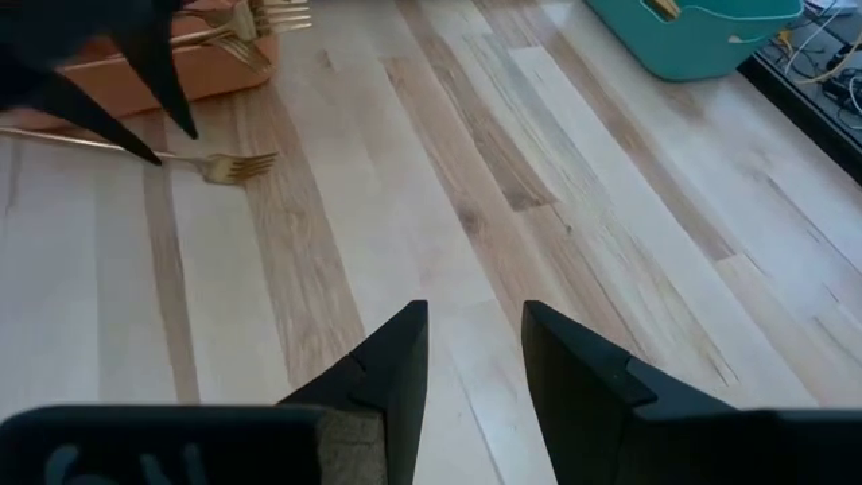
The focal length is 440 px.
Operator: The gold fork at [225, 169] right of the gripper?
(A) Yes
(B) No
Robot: B
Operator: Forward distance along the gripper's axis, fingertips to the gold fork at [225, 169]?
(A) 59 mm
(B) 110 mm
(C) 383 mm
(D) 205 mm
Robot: D
